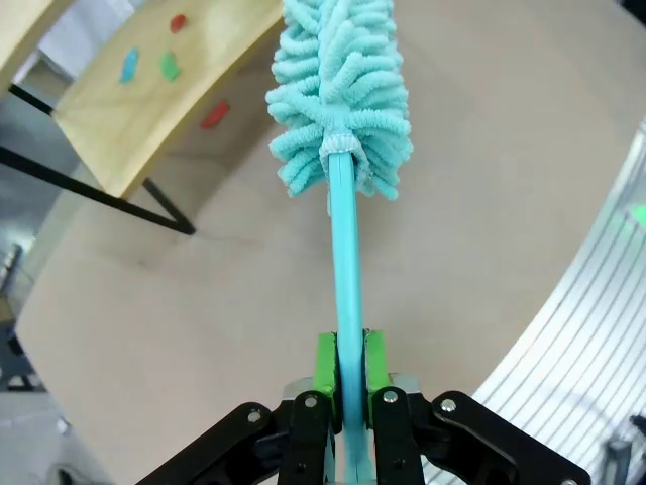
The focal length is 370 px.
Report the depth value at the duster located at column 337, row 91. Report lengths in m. 0.13m
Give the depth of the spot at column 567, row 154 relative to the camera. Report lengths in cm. 41cm
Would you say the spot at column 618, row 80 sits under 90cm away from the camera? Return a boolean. true
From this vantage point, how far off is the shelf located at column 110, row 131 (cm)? 32cm
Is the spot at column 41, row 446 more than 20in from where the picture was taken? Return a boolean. true
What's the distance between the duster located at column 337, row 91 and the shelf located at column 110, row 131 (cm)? 30cm
